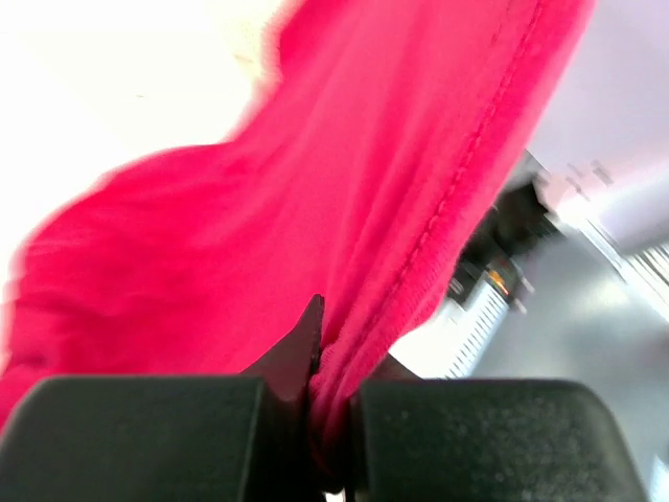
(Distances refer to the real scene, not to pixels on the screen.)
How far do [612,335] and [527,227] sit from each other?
13.31 inches

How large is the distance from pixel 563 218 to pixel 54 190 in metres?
0.559

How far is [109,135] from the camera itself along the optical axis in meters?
0.457

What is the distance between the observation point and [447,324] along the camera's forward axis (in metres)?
0.546

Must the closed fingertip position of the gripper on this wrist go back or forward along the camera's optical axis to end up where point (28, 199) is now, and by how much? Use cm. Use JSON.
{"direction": "forward", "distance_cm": 24.7}

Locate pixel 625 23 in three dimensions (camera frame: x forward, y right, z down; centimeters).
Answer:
(60.0, 43.0, -34.4)

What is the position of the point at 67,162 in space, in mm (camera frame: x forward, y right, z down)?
(425, -283, -97)

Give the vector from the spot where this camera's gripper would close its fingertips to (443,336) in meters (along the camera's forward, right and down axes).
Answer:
(0.385, 0.143, 0.088)

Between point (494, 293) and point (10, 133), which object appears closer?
point (10, 133)

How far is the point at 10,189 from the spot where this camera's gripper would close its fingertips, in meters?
0.407

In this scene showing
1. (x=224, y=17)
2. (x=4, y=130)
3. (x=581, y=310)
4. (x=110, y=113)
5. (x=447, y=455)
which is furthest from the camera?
(x=581, y=310)

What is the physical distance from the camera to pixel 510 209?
0.520 m

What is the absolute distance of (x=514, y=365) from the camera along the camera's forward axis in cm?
56.8

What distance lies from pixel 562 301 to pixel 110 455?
743mm

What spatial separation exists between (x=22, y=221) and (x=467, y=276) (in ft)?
1.743

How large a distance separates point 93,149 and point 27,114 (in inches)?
2.82

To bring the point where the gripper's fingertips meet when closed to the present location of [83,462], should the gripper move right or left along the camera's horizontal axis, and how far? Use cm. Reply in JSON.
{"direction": "left", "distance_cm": 1.7}

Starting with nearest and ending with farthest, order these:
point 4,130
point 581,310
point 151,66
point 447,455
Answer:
point 447,455 → point 4,130 → point 151,66 → point 581,310

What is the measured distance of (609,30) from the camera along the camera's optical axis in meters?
0.616

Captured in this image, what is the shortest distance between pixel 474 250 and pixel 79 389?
593 mm

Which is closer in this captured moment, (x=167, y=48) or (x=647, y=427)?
(x=167, y=48)

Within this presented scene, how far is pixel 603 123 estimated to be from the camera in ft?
2.266

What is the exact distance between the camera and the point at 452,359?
1.727 feet

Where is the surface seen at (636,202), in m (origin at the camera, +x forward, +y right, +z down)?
(0.436, 0.324, -0.057)

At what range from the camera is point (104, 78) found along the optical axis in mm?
482

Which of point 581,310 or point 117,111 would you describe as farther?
point 581,310

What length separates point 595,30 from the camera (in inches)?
24.63
